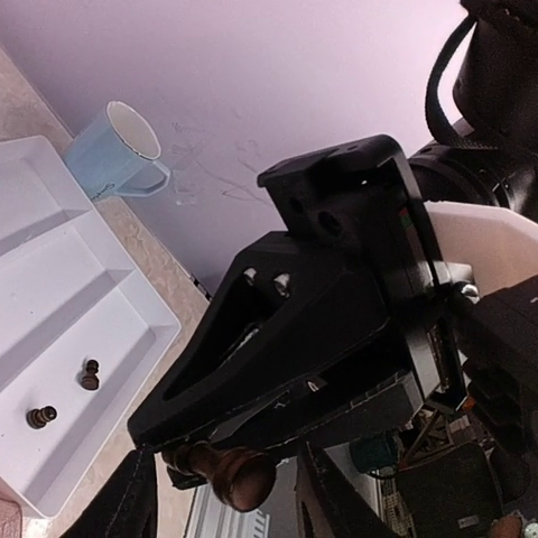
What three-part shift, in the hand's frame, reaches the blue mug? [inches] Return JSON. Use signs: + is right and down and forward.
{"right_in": -4, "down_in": -1, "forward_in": 13}

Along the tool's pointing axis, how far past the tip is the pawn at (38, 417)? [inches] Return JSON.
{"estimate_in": 5}

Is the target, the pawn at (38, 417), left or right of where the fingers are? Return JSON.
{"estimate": "left"}

